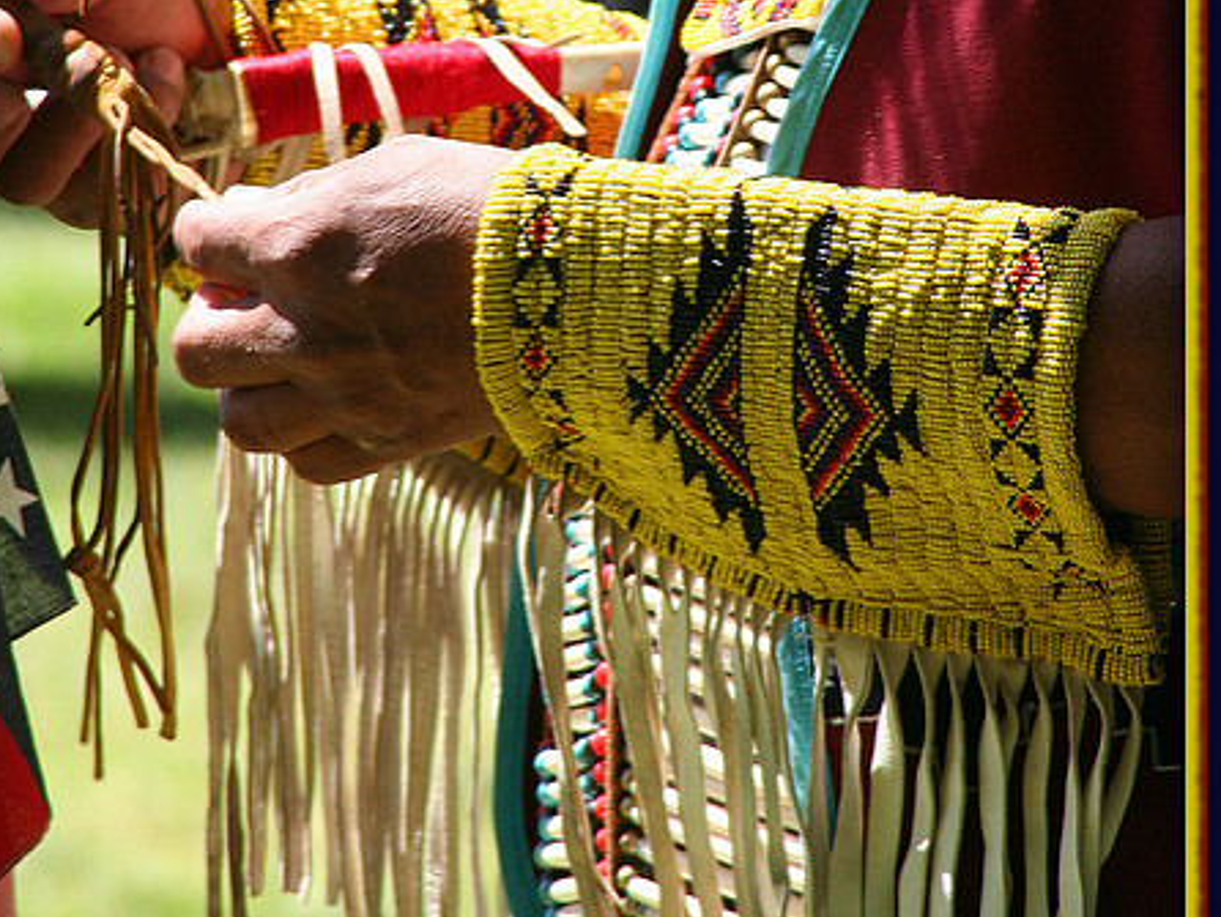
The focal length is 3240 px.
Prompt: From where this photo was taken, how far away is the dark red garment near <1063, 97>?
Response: About 40.2in

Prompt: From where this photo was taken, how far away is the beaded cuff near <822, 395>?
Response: About 38.3in

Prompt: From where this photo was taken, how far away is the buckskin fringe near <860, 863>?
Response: About 41.2in

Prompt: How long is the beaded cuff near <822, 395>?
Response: About 9.0in

